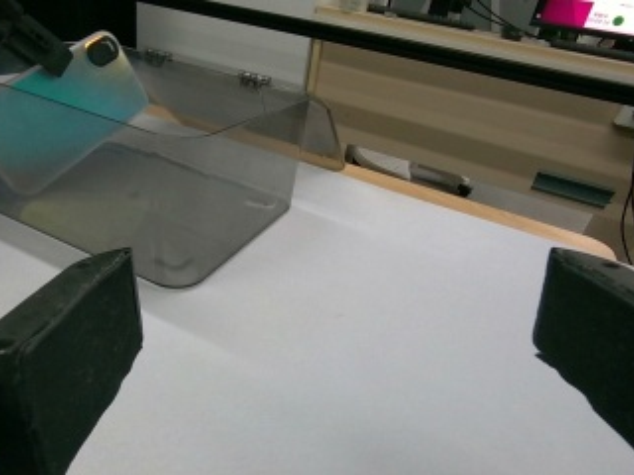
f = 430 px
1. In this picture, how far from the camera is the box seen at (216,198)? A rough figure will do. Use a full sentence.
The distance between the lens and the box seen at (216,198) is 10 in.
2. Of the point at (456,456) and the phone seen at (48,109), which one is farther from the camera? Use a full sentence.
Of the phone seen at (48,109) and the point at (456,456), the camera is farther from the phone seen at (48,109).
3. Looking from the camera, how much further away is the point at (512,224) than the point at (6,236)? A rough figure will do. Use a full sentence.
Taking the point at (6,236) as the reference, the point at (512,224) is farther away by 8 in.
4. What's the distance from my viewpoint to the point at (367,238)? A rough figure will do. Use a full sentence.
The image puts the point at (367,238) at a depth of 14 in.
